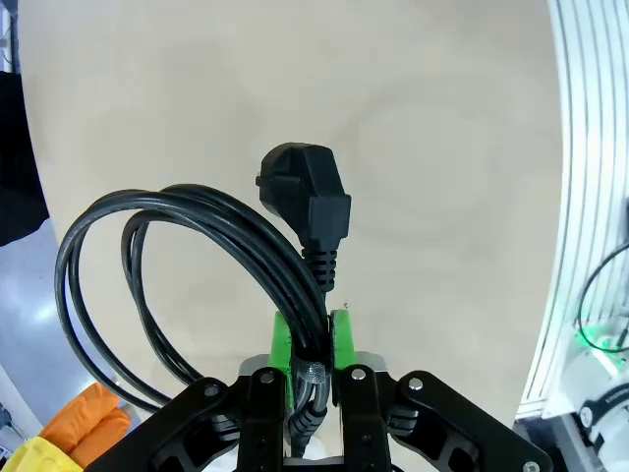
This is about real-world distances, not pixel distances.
Measured point to point, the spot at pixel (x=307, y=262) and the spot at pixel (x=266, y=309) are 257 mm apart.
The camera is separated from the spot at pixel (x=266, y=309) by 381 mm.
In camera coordinates, the spot at pixel (x=186, y=122) has a depth of 313 mm.
Of the spot at pixel (x=378, y=442) and the spot at pixel (x=263, y=338), nearest the camera position is the spot at pixel (x=378, y=442).
The straight-line distance between the spot at pixel (x=263, y=338) and the spot at pixel (x=378, y=442) is 336 mm.
In camera coordinates, the spot at pixel (x=192, y=297) has a depth of 389 mm.
